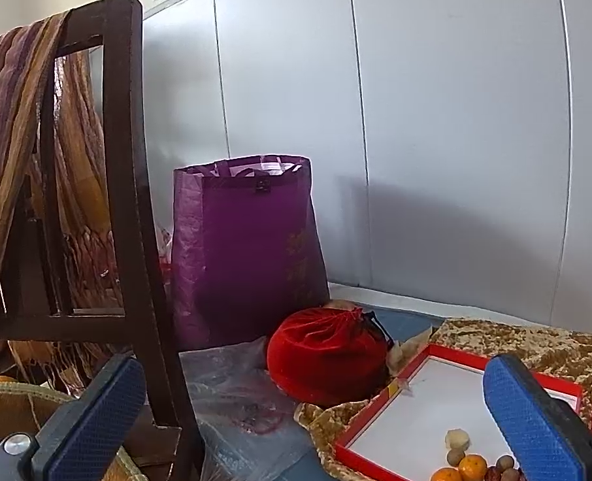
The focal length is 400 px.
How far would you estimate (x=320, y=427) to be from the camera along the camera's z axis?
18.10 inches

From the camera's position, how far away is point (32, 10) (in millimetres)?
1713

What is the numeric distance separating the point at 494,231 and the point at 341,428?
1.434 feet

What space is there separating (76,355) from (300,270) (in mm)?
408

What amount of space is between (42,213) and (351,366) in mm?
439

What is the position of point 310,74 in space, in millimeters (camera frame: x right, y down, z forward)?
(27, -348, 793)

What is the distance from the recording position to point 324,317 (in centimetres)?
59.4

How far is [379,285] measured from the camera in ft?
2.785

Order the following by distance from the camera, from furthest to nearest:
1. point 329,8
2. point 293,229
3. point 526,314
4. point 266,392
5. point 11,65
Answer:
1. point 329,8
2. point 526,314
3. point 293,229
4. point 266,392
5. point 11,65

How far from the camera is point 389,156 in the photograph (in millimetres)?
744

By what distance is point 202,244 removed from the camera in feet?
1.879

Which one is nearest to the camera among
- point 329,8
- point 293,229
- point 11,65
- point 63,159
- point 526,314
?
point 11,65

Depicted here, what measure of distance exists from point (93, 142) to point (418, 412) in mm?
544

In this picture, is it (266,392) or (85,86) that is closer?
(85,86)

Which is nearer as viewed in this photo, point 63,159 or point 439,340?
point 63,159

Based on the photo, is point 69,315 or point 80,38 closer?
point 80,38

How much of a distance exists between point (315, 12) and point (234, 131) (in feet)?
1.191

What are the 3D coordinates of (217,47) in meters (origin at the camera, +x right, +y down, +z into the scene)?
(-0.204, -0.488, 0.926)

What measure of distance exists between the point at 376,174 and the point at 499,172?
0.804 feet

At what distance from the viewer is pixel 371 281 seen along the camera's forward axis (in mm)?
860

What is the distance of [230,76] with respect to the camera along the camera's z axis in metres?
0.927

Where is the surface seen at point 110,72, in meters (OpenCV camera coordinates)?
(-0.197, -0.175, 0.365)

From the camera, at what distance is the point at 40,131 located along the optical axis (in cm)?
38.0
